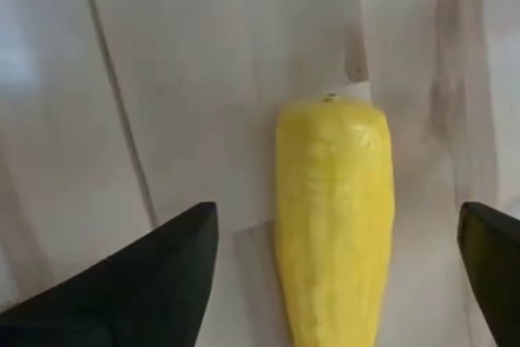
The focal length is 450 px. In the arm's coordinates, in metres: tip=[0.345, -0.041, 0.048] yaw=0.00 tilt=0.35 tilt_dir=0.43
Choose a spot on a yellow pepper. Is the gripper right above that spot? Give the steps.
Yellow pepper: at (332, 237)
Where the gripper would land: (313, 192)
Offset right in the image ≈ 0.007 m
Offset up in the image ≈ -0.015 m
Image right, in the arm's axes = (cos(yaw), sin(yaw)) = (cos(0.00), sin(0.00)) = (1.000, 0.000)
Image up, in the arm's axes = (-sin(yaw), cos(yaw)) = (0.000, 1.000)
Move = offset right · image right + offset up · image up = 0.007 · (1.000, 0.000) + (-0.015) · (0.000, 1.000) = (0.007, -0.015) m
Target = tip + move = (0.345, -0.041) + (0.007, -0.015) = (0.352, -0.056) m
Length of the move = √(0.007² + (-0.015)²) = 0.017 m
Lined up (within 0.02 m)? 0.017 < 0.02, so yes
